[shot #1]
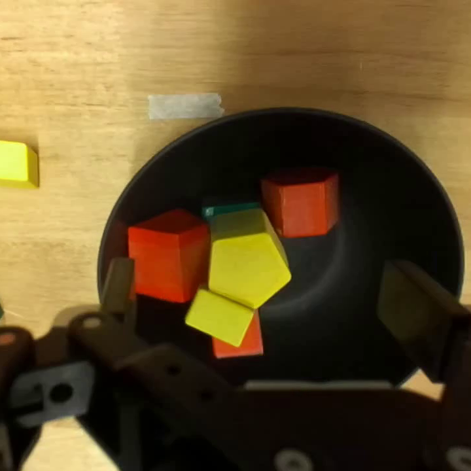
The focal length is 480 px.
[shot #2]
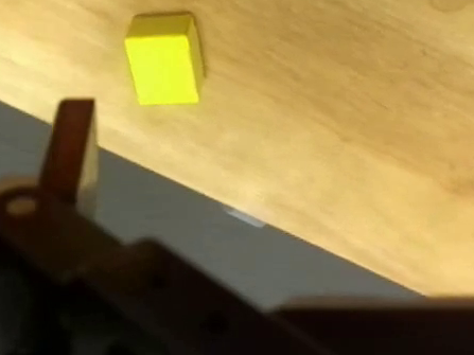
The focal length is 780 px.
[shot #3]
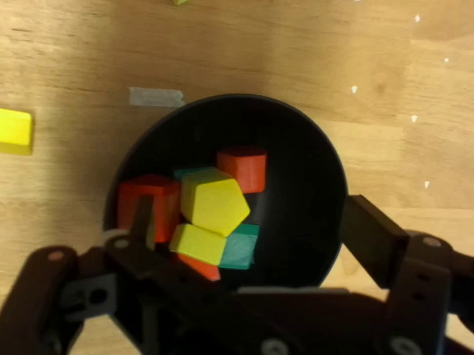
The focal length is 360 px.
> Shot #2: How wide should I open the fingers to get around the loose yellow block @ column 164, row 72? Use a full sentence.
For the loose yellow block @ column 164, row 72, the width is 3.3 centimetres.
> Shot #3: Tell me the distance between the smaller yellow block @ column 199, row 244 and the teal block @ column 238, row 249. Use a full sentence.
A string stretched from the smaller yellow block @ column 199, row 244 to the teal block @ column 238, row 249 would measure 3.8 centimetres.
